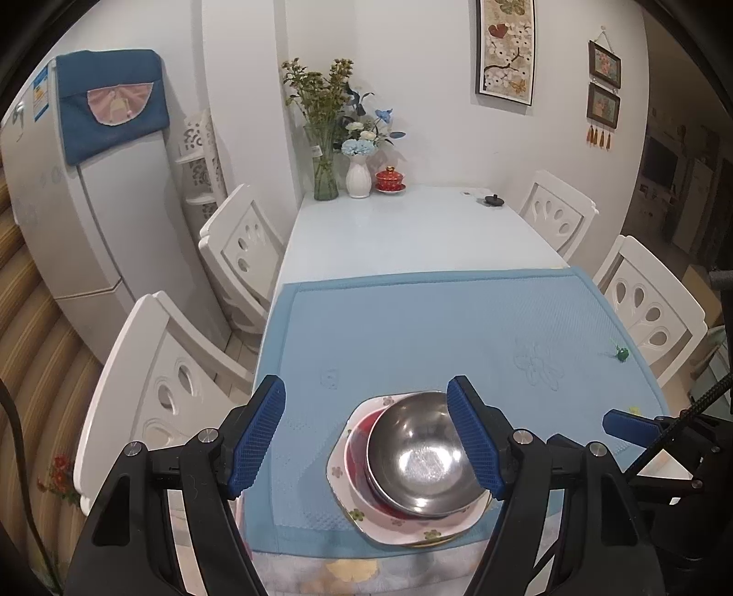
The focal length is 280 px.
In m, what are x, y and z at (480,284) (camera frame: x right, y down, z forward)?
(0.248, -0.044, 0.564)

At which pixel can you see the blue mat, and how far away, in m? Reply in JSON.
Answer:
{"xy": [435, 330], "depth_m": 0.477}

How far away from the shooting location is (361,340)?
467 mm

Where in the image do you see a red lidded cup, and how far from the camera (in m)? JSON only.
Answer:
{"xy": [390, 179], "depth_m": 0.949}

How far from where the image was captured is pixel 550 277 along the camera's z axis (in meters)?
0.574

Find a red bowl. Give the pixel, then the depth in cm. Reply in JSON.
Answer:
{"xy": [358, 440], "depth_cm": 24.8}

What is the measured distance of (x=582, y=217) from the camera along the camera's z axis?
2.182 ft

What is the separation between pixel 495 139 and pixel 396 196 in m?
0.512

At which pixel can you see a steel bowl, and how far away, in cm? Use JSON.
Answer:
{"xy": [419, 456], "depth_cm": 23.3}

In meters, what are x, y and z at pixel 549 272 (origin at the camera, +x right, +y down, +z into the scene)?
(0.467, -0.084, 0.591)

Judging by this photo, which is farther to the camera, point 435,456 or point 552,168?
point 552,168

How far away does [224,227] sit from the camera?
1.842 ft

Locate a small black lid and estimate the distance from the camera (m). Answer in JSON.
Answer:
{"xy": [494, 201], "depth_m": 0.927}

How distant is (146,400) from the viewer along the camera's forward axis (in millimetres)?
283

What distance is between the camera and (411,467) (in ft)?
0.740

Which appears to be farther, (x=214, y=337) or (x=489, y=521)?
(x=214, y=337)

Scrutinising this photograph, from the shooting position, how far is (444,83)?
77.6 cm

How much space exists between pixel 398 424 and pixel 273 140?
2.840 ft

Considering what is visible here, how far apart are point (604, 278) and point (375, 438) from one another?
0.760 meters

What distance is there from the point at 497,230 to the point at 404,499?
80.5 cm

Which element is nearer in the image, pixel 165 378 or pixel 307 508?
pixel 307 508

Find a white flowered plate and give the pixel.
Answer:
[341,472]

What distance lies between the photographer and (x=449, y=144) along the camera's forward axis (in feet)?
3.120
